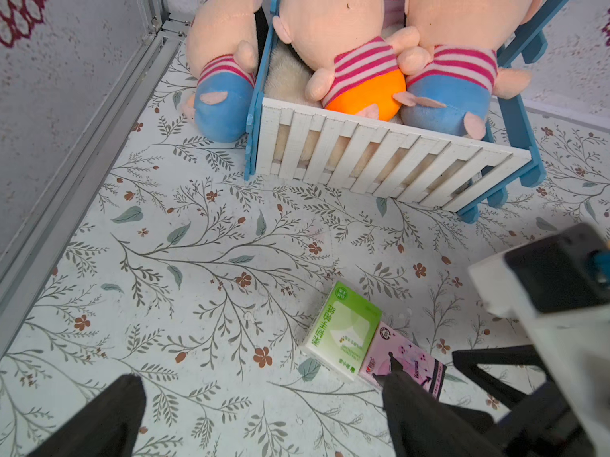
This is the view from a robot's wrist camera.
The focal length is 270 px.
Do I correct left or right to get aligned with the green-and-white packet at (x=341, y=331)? Right.
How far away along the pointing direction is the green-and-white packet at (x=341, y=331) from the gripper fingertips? 120 millimeters.
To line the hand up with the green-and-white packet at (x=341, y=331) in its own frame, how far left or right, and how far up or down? 64 millimeters to the right, 95 millimeters down.
